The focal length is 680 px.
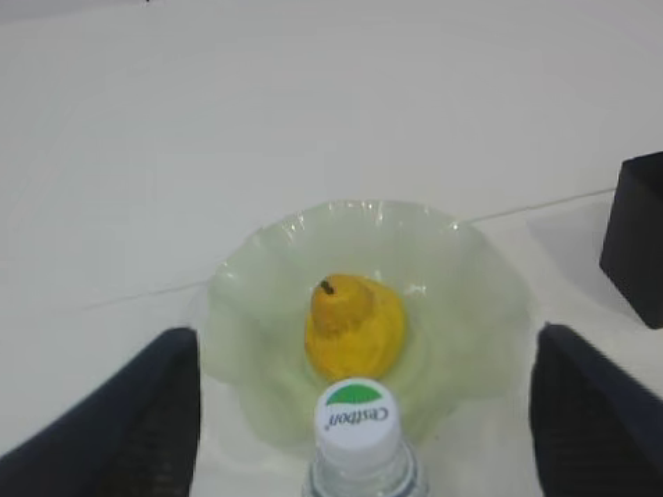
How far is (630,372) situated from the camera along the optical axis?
467mm

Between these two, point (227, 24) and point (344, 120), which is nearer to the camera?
point (344, 120)

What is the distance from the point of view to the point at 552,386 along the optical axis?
109 mm

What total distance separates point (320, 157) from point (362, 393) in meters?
0.436

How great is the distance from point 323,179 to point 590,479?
56.3 cm

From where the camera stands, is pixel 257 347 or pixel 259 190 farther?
pixel 259 190

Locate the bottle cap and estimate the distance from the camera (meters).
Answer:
(359, 415), 0.258 meters

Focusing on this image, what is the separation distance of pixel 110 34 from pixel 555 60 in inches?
22.99

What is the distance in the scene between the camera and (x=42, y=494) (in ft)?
0.240

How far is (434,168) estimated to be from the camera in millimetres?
644

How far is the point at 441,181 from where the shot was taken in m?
0.630

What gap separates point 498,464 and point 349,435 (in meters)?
0.211

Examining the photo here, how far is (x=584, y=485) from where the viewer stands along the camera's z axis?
0.099m

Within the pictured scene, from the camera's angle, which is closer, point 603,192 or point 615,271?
point 615,271

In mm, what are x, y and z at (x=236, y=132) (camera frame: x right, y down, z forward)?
(-100, -123, 722)

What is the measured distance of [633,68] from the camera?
73.2cm

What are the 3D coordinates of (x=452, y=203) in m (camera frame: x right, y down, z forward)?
(0.108, -0.040, 0.607)

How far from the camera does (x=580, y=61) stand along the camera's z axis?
0.754m
